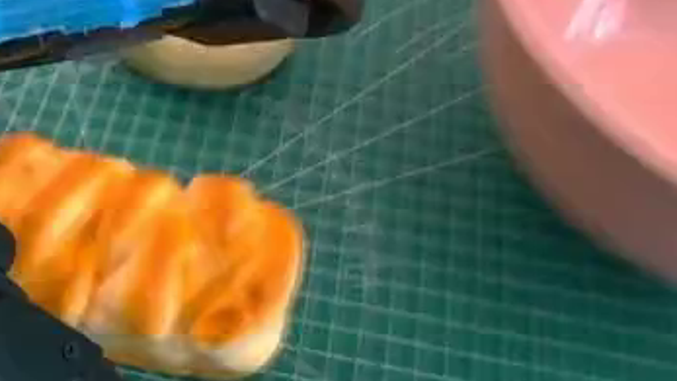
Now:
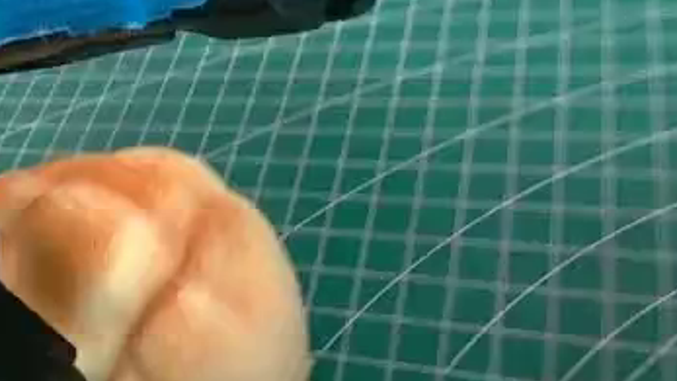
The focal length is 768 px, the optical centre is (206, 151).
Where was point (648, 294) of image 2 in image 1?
[434, 21]
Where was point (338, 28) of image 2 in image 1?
out of view
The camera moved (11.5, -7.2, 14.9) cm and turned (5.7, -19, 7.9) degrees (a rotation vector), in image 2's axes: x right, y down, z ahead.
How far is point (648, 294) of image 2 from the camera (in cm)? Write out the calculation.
Match in image 1: (434, 21)
Lens distortion: small
Corrected for the turn = (434, 21) rotated by (-5.7, 19, -7.9) degrees = (728, 30)
Parallax in y = 30 − 294 = -264 px
Pixels from centre = 30 − 151 = -121 px
Depth = (focal length × move down − pixels from centre × move ahead) / parallax = (768 × (-7.2) − (-121) × 14.9) / (-264) = (-5529.6 − (-1802.9)) / (-264) = -3726.7 / (-264) = 14.1 cm
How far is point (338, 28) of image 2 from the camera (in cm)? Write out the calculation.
Match in image 1: out of view, so can't triangulate
Estimated depth ≈ 21.1 cm
